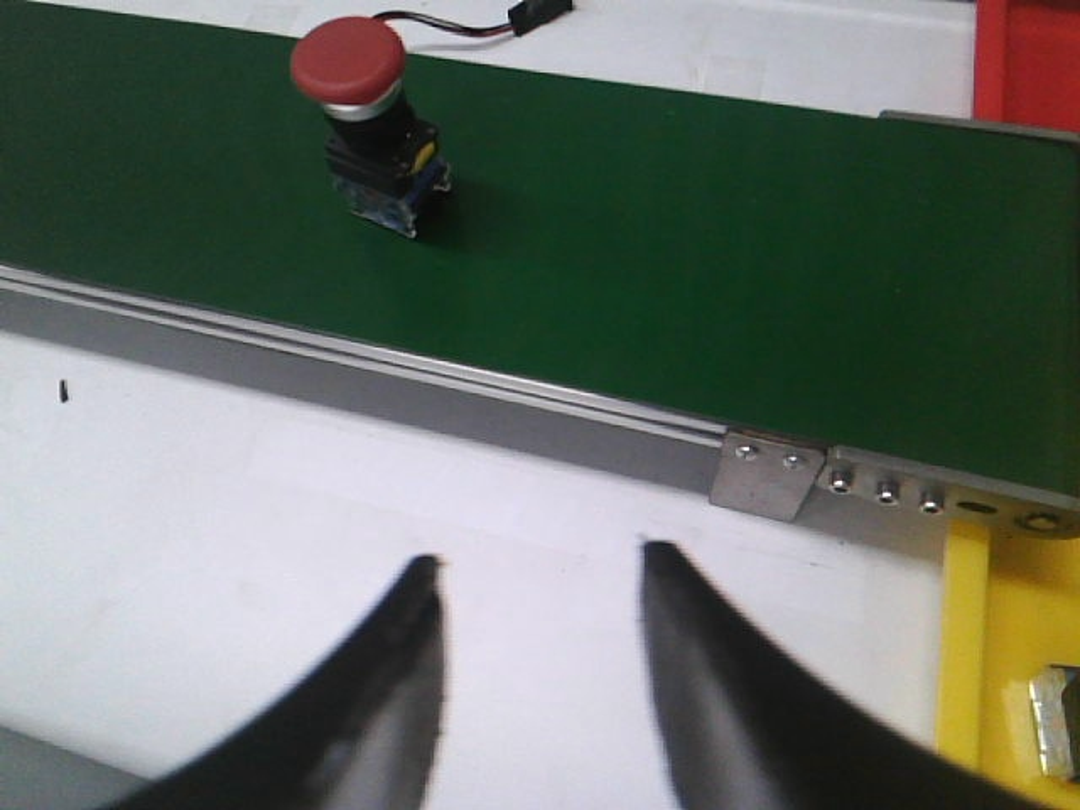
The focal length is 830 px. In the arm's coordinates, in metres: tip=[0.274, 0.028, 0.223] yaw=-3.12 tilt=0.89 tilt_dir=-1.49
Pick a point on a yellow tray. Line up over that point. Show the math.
Yellow tray: at (1013, 660)
Going straight down, the gripper lands at: (596, 775)
Offset right in the image ≈ 0.151 m
Offset up in the image ≈ 0.035 m
Image right, in the arm's axes = (cos(yaw), sin(yaw)) = (cos(-3.12), sin(-3.12)) = (-1.000, -0.022)
Image up, in the arm's axes = (-sin(yaw), cos(yaw)) = (0.022, -1.000)
Move = offset right × image right + offset up × image up = 0.151 × (-1.000, -0.022) + 0.035 × (0.022, -1.000) = (-0.150, -0.038) m
New position = tip + move = (0.274, 0.028) + (-0.150, -0.038) = (0.124, -0.010) m
Length of the move = √((-0.150)² + (-0.038)²) = 0.155 m
Already lined up (within 0.02 m)? 0.155 ≥ 0.02, so no
